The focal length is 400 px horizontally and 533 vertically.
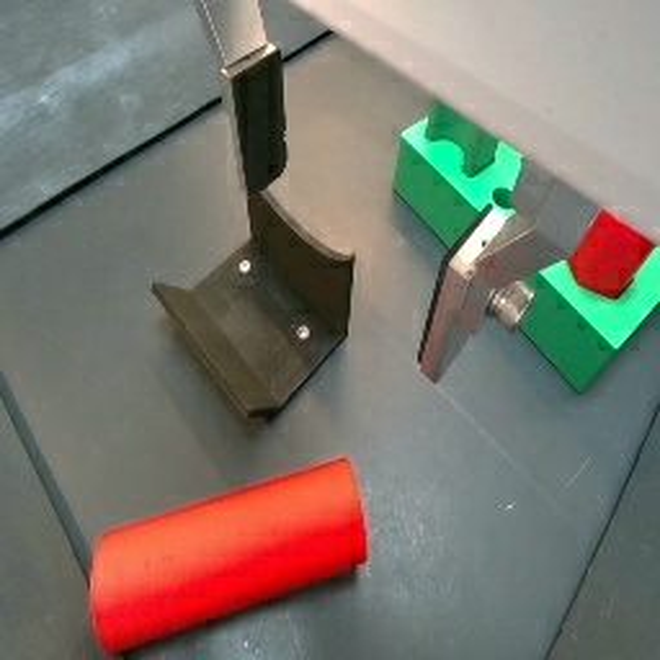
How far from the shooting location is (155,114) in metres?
0.448

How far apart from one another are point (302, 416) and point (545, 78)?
268mm

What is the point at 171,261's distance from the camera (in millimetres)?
378

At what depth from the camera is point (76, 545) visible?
10.53 inches

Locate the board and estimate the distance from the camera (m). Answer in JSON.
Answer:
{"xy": [439, 194], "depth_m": 0.374}

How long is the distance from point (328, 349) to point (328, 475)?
102mm

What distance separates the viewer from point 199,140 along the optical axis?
0.457 m

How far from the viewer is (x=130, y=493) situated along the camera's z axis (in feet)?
0.927

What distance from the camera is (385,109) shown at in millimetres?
490

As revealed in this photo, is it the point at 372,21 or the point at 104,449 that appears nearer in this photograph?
the point at 372,21

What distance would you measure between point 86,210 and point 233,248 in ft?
0.519

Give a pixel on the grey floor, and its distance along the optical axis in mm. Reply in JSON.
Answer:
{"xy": [104, 155], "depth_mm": 423}

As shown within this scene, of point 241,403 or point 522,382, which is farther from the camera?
point 522,382

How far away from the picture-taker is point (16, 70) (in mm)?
388

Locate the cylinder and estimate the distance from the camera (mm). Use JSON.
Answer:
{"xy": [228, 550], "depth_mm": 222}

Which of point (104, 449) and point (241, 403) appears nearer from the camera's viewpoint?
point (241, 403)

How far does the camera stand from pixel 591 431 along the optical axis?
30.8 cm

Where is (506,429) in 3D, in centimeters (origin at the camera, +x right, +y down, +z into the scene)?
(14.2, 5.8, 30.9)

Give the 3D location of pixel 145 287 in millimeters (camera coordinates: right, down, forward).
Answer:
(-161, -29, 364)

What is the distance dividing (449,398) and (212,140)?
0.334 meters
